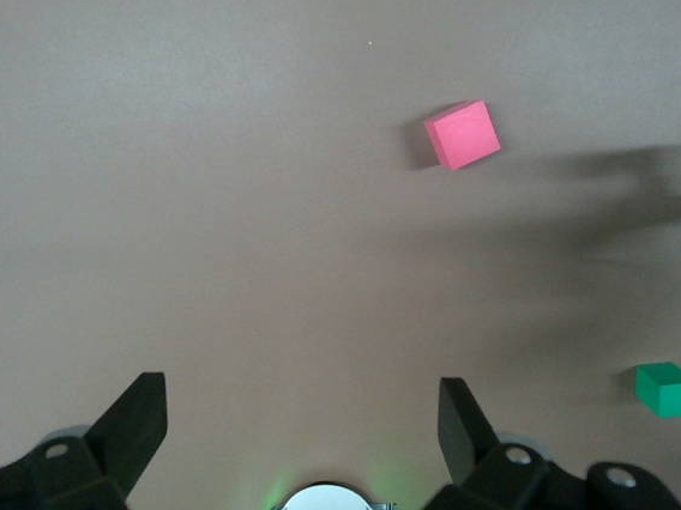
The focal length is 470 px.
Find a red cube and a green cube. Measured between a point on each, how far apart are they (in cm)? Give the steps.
Red cube: pixel (463, 134), depth ≈ 51.6 cm
Green cube: pixel (666, 390), depth ≈ 60.1 cm
Offset across the image ≈ 42.9 cm
Depth offset = 60.1 - 51.6 = 8.5 cm
Total distance = √(offset across the image² + depth offset²) = √(42.9² + 8.5²) = 43.7 cm
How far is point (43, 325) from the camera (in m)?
0.65
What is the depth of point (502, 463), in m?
0.10
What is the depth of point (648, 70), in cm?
55.3
